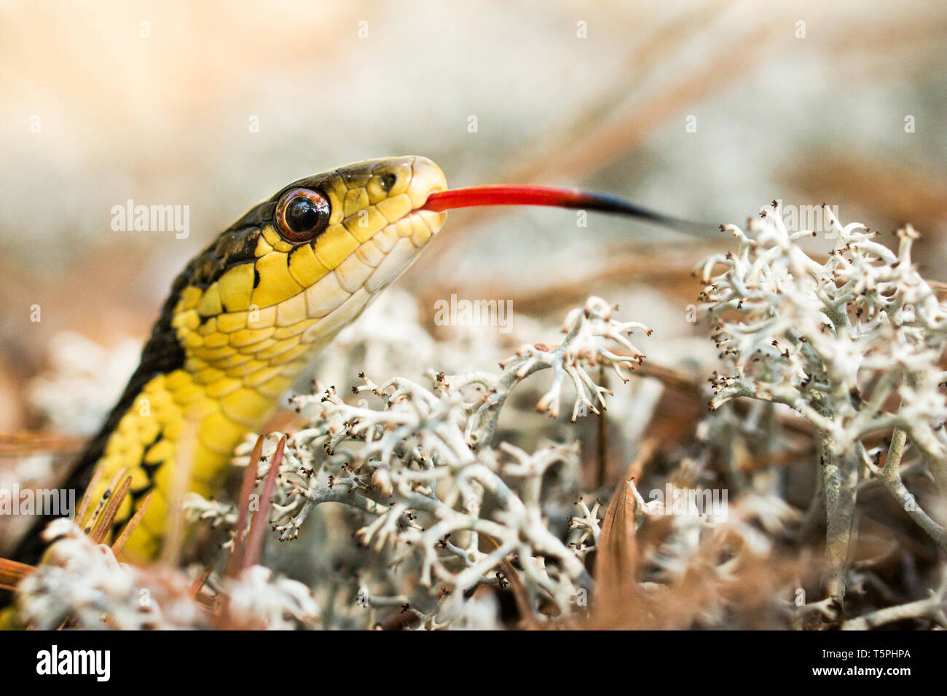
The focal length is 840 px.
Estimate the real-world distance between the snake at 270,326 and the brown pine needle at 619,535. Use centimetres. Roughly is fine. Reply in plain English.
My estimate is 4 centimetres.

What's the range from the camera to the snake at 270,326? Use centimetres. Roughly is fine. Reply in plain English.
About 7 centimetres.

